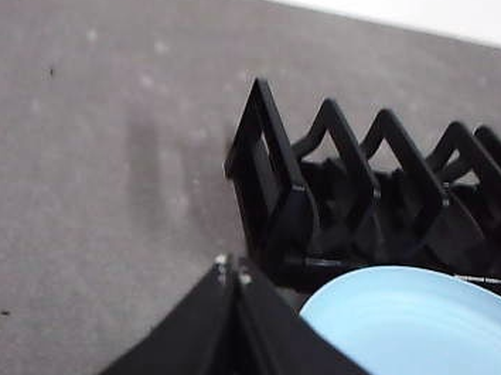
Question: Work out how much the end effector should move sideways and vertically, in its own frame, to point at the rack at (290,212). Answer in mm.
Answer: Move the gripper 32 millimetres right and 83 millimetres down.

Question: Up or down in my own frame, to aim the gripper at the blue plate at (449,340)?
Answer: Go down.

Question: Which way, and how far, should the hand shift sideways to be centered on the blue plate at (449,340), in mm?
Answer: Approximately 130 millimetres right.

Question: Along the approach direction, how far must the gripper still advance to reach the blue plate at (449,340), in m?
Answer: Roughly 0.207 metres ahead of the tips.

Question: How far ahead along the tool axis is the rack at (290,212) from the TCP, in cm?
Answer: Something like 20.1 centimetres.

